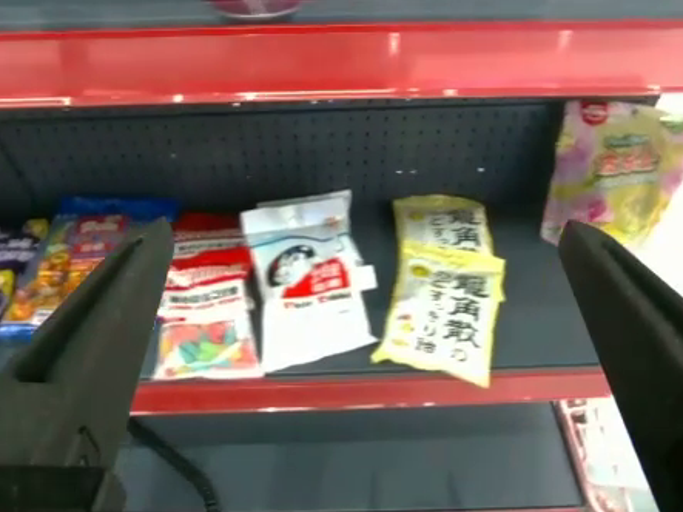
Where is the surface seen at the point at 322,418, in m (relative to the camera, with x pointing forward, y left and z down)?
(0.941, 0.035, 0.302)

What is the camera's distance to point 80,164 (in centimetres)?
69.3

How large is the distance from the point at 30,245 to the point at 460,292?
0.585 meters

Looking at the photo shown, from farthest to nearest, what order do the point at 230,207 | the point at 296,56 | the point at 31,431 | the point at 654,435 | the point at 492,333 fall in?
the point at 230,207, the point at 492,333, the point at 296,56, the point at 654,435, the point at 31,431

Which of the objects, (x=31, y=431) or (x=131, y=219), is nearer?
(x=31, y=431)

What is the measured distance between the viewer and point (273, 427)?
929 millimetres

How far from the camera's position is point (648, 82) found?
29.8 centimetres

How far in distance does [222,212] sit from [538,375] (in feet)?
1.583

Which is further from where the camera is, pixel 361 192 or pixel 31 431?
pixel 361 192

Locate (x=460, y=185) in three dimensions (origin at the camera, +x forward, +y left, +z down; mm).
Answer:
(749, -173, -102)

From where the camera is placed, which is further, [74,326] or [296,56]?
[296,56]

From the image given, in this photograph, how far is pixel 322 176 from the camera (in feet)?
2.386

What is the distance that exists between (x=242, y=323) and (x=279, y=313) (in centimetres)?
4.5

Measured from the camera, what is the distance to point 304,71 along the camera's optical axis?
283mm

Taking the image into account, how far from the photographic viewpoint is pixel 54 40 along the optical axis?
0.269m

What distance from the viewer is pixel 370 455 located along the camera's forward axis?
2.965ft

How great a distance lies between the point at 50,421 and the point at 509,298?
652mm

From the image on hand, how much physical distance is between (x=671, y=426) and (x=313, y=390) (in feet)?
1.717

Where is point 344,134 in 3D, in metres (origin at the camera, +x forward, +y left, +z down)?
(0.683, -0.004, -0.162)

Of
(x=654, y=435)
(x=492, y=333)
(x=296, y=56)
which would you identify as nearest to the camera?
(x=654, y=435)

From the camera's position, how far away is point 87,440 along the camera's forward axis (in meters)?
0.079

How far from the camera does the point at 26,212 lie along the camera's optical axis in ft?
2.450

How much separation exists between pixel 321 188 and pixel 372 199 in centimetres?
7.8
